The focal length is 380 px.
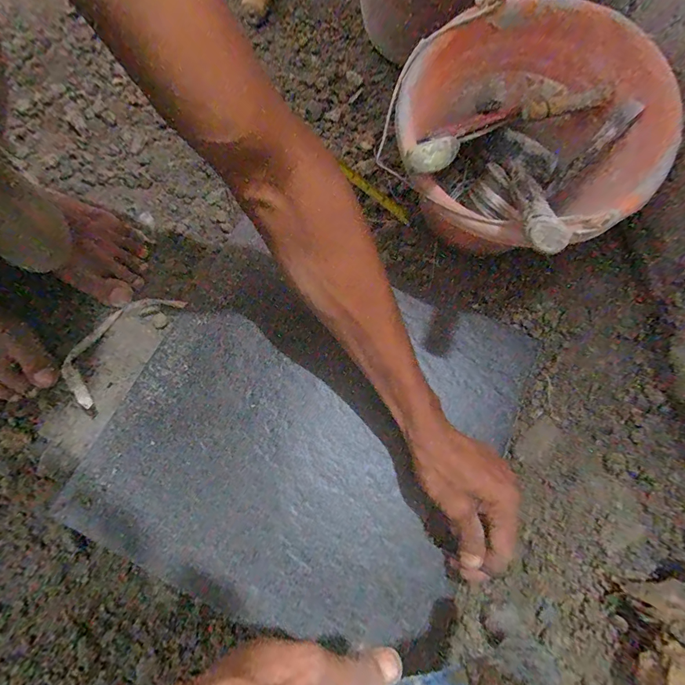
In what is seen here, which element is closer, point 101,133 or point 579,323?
point 579,323

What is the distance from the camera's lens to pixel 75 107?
548 mm

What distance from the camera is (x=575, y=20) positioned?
360 mm

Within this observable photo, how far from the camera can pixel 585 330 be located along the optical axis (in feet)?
1.464

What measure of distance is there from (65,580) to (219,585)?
157 mm

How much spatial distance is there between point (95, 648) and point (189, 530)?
134 millimetres

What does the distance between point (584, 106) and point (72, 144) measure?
64.1cm

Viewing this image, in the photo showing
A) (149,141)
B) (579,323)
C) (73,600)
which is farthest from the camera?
(149,141)

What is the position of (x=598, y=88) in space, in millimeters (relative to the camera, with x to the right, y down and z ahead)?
(258, -255, 383)

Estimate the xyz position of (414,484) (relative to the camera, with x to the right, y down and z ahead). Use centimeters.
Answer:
(7.4, 14.6, 39.3)

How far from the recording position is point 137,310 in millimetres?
457

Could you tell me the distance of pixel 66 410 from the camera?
16.41 inches

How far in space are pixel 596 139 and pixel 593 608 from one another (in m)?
0.468

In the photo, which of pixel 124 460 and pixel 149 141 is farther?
pixel 149 141

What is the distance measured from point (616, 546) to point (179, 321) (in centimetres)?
52.2

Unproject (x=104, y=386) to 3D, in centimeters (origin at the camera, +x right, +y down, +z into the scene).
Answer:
(-26.5, 4.9, 42.4)

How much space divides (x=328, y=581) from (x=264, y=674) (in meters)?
0.176

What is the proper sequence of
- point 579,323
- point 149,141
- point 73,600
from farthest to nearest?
point 149,141 > point 579,323 > point 73,600

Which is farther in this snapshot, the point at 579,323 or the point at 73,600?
the point at 579,323

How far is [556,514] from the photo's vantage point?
1.312 ft

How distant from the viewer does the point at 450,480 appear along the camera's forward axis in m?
0.333

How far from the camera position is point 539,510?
1.320 feet

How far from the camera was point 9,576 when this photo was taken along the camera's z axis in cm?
37.1
